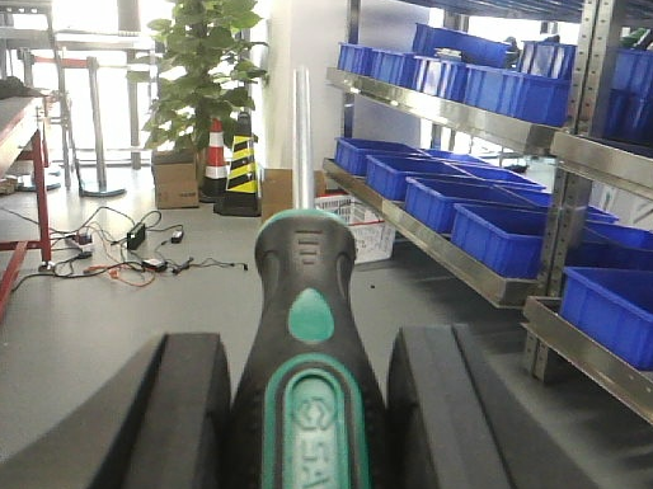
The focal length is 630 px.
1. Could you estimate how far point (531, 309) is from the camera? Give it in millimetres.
The estimated depth of point (531, 309) from the camera is 2008 mm.
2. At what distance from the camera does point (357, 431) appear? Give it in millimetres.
The estimated depth of point (357, 431) from the camera is 89 mm.
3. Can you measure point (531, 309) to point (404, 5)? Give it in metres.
Measured in 3D, the distance from point (531, 309) to point (404, 5) is 2.223 m.
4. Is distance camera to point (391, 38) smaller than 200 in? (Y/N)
Y.
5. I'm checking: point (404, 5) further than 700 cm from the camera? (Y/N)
N.
